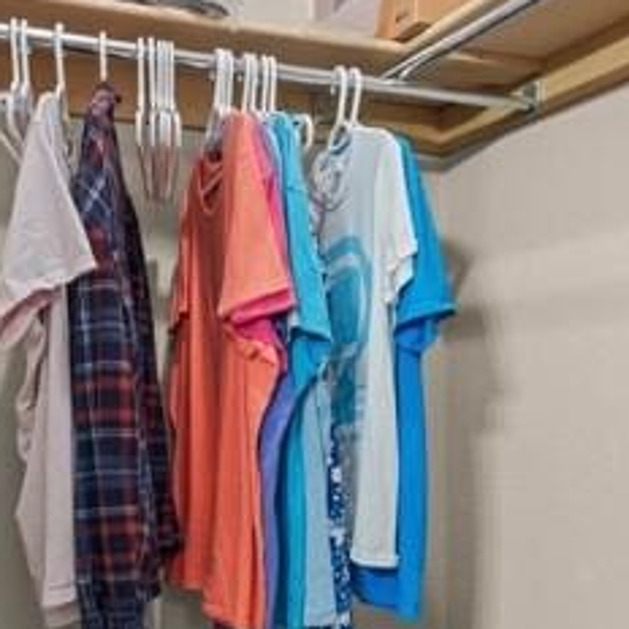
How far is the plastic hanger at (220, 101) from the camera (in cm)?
146.9
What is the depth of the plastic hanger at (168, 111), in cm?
143.4
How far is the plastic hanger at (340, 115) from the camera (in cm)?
155.9
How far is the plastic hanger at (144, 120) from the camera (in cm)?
144.2
